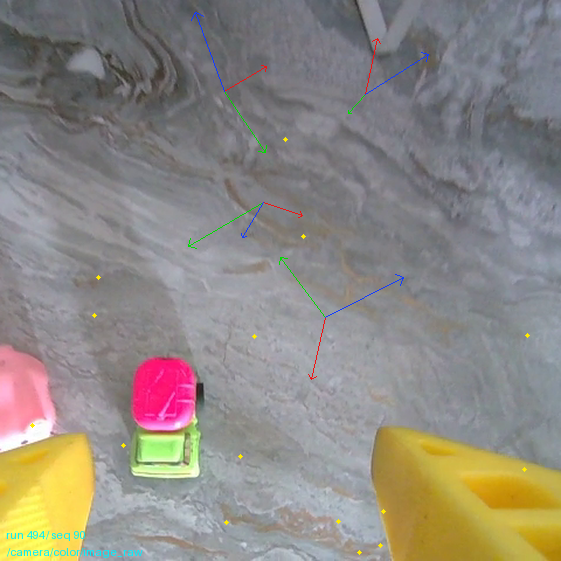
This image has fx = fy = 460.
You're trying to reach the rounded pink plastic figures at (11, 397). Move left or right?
left
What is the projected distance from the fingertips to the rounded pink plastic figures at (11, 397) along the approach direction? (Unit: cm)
8.0
